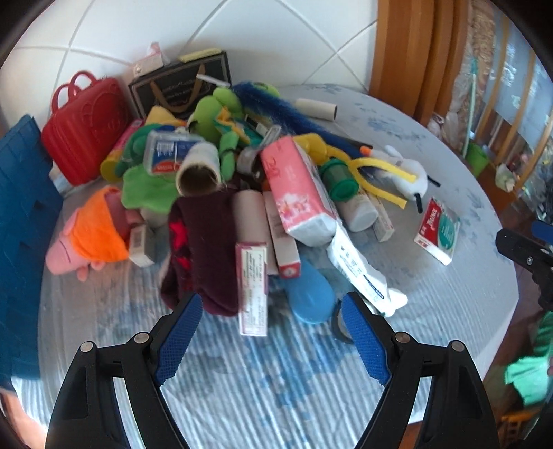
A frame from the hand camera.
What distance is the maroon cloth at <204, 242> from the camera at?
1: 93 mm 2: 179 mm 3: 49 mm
2: 179 mm
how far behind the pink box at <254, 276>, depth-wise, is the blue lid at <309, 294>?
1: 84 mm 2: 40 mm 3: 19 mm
2: 40 mm
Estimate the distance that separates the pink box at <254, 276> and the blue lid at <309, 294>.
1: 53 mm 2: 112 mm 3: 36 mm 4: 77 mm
4: 77 mm
